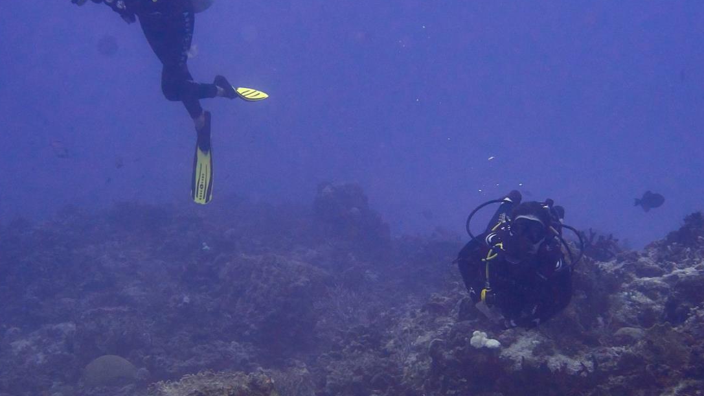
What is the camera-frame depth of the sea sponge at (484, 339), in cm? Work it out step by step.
Opposite edges: (469, 341), (500, 343)
True size parallel to the image plane ≈ 38.7 cm
Apparent size = √((500 − 469)² + (343 − 341)²) = 31 px
Focal length ≈ 460 px
Depth = focal length × true size ÷ apparent size = 460 × 38.7 ÷ 31 = 574.3 cm
